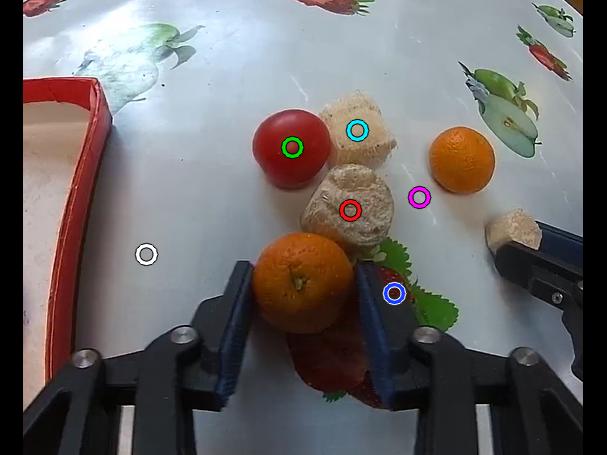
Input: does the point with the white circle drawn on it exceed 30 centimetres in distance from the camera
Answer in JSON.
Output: {"value": false}
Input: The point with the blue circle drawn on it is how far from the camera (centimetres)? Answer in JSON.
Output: {"value_cm": 13.9}
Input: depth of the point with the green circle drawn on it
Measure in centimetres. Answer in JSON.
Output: {"value_cm": 13.2}
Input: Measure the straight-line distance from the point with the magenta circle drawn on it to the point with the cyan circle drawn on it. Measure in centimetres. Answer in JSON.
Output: {"value_cm": 4.9}
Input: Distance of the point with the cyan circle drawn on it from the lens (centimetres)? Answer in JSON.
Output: {"value_cm": 14.1}
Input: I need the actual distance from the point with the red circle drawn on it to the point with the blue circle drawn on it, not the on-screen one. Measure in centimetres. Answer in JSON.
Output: {"value_cm": 4.4}
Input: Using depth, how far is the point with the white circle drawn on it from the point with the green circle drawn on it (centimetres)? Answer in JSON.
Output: {"value_cm": 7.4}
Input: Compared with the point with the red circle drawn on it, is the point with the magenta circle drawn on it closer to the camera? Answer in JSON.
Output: {"value": false}
